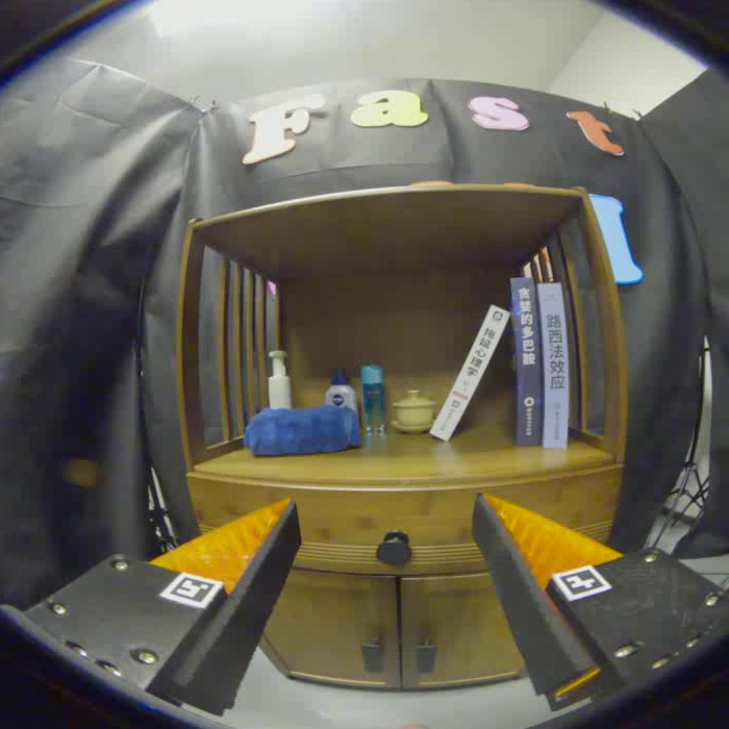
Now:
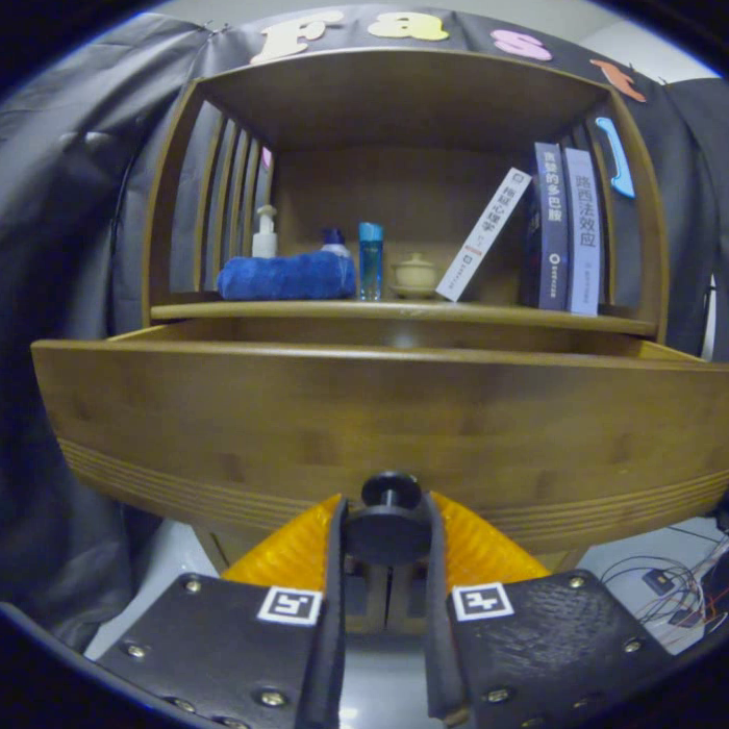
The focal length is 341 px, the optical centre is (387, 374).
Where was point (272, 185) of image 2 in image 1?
[279, 316]
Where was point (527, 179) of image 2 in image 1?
[505, 317]
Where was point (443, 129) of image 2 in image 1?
[427, 257]
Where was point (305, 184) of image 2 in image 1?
[308, 317]
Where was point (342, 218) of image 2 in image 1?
[345, 351]
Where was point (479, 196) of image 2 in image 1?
[468, 320]
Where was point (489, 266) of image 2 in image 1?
[481, 387]
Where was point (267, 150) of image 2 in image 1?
[270, 282]
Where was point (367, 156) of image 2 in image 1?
[361, 287]
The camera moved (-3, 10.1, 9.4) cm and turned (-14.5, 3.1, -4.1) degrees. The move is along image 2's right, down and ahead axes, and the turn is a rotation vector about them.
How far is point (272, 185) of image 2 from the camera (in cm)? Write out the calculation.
In image 1: (279, 316)
Lens distortion: too large to triangulate
Depth ≈ 55.3 cm
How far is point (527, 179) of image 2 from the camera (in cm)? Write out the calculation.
In image 1: (505, 317)
Lens distortion: too large to triangulate
Depth ≈ 37.6 cm
